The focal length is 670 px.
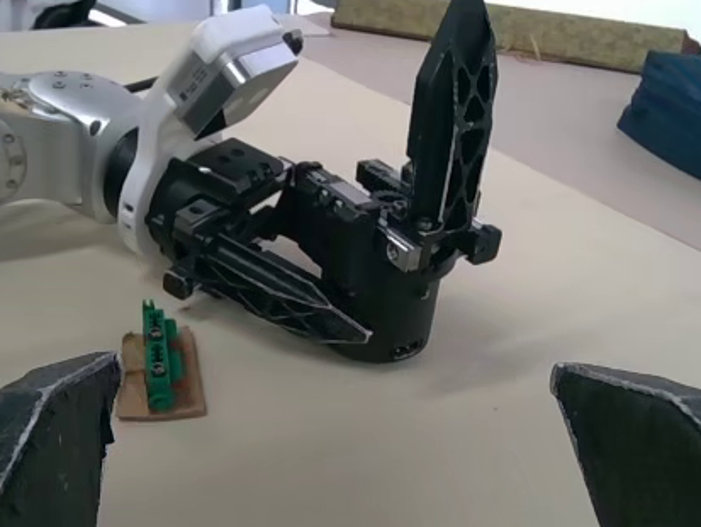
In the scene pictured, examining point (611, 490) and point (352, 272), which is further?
point (352, 272)

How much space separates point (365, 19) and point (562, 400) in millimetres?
718

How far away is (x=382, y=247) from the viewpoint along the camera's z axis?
0.793 feet

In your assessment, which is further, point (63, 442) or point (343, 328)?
point (343, 328)

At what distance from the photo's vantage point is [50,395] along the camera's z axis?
0.245 ft

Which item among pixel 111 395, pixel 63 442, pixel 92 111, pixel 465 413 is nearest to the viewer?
pixel 63 442

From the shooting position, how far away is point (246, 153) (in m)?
0.284

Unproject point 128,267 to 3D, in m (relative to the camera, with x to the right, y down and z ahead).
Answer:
(-0.103, 0.002, 0.305)

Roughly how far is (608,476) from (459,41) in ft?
0.527

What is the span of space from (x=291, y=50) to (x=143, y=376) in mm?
138

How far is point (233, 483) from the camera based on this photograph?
0.204 meters

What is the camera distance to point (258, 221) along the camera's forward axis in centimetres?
27.7

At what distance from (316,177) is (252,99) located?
4.2 cm

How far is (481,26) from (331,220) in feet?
0.273

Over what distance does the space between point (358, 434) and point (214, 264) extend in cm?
9.0

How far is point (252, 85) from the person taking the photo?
0.836ft

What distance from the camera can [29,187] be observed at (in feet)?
0.965

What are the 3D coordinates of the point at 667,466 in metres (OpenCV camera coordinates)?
(0.036, 0.023, 0.078)

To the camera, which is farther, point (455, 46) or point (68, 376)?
point (455, 46)

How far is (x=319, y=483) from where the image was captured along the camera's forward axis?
8.19 inches

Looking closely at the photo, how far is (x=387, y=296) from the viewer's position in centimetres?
25.1

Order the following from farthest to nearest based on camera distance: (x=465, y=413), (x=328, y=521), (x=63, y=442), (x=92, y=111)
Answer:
(x=92, y=111)
(x=465, y=413)
(x=328, y=521)
(x=63, y=442)

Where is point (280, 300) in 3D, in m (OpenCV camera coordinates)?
(-0.027, 0.014, 0.262)
